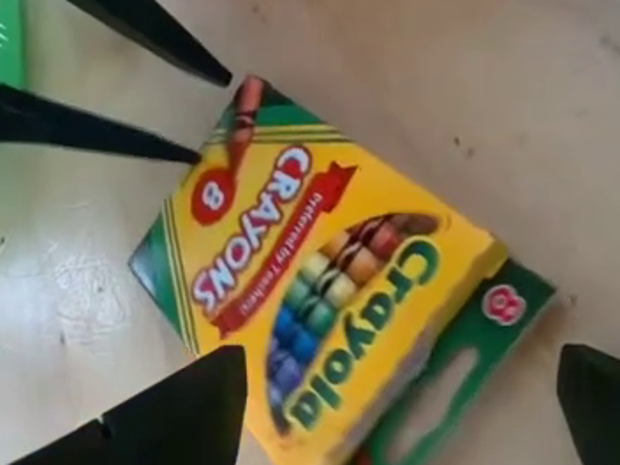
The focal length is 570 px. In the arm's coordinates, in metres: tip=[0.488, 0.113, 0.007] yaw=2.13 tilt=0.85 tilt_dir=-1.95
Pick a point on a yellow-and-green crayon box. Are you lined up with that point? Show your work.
Yellow-and-green crayon box: at (307, 259)
Where the gripper would land if lowered straight down: (434, 373)
Gap right in the image ≈ -0.029 m
Gap up in the image ≈ 0.027 m
Image right, in the arm's axes = (cos(yaw), sin(yaw)) = (cos(2.13), sin(2.13)) = (-0.531, 0.848)
Image up, in the arm's axes = (-sin(yaw), cos(yaw)) = (-0.848, -0.531)
Move = gap right × image right + gap up × image up = -0.029 × (-0.531, 0.848) + 0.027 × (-0.848, -0.531) = (-0.007, -0.039) m
Goal = tip + move = (0.488, 0.113) + (-0.007, -0.039) = (0.481, 0.074) m
Length of the move = √((-0.007)² + (-0.039)²) = 0.040 m
Lined up (within 0.02 m)? 0.040 ≥ 0.02, so no
